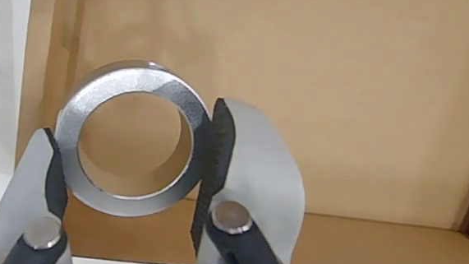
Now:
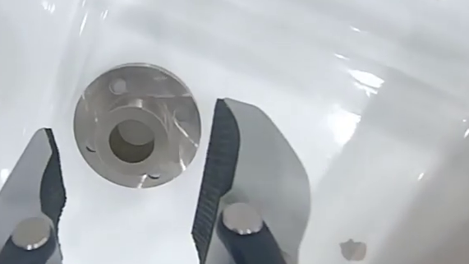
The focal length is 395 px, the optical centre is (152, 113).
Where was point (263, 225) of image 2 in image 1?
on the gripper
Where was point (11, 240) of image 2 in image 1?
on the gripper
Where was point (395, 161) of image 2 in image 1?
out of view
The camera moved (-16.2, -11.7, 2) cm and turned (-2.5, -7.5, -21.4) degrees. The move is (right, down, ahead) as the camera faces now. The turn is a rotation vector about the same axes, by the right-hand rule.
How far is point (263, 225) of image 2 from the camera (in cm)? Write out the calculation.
Same point in image 1: it moves with the camera, so can't triangulate
Depth by eye ~ 8.4 cm
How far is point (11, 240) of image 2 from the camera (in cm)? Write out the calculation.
Same point in image 1: it moves with the camera, so can't triangulate
Depth by eye ~ 8.6 cm
